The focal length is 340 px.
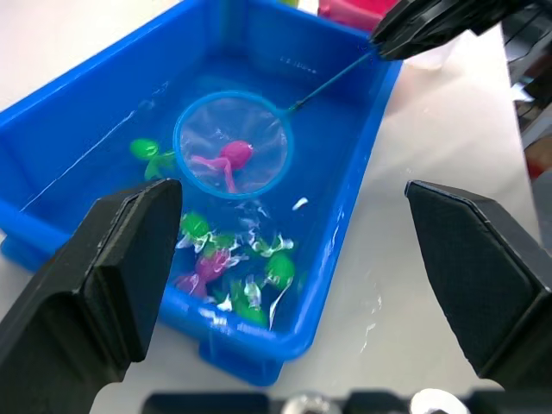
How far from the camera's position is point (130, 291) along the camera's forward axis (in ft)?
0.203

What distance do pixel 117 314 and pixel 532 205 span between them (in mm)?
403

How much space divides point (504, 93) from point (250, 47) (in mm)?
362

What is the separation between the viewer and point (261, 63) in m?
0.339

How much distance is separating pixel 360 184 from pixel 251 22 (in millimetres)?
209

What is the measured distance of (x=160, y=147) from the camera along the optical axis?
0.820ft

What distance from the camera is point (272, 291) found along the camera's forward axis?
0.675 feet

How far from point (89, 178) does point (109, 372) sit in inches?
7.71

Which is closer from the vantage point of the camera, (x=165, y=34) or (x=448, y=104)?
(x=165, y=34)

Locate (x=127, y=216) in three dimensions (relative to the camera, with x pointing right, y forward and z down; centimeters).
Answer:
(-2.9, 6.7, 0.2)

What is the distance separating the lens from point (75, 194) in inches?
8.72

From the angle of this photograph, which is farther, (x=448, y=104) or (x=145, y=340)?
(x=448, y=104)

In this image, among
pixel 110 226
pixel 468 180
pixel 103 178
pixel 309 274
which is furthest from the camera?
pixel 468 180

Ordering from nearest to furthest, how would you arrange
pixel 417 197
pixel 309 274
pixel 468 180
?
pixel 417 197, pixel 309 274, pixel 468 180

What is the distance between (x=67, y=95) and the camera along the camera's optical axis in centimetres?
19.9

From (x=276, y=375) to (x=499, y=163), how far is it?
1.114 ft

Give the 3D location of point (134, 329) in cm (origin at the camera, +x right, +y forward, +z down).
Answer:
(-2.7, 6.5, 2.4)

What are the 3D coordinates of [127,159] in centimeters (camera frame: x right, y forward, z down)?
(-10.6, 24.3, -3.3)

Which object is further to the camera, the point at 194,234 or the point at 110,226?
the point at 194,234

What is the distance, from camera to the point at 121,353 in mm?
66

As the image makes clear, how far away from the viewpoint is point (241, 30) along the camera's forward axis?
0.323 metres

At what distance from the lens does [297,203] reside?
0.245 metres

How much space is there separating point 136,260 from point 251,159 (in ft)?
0.554
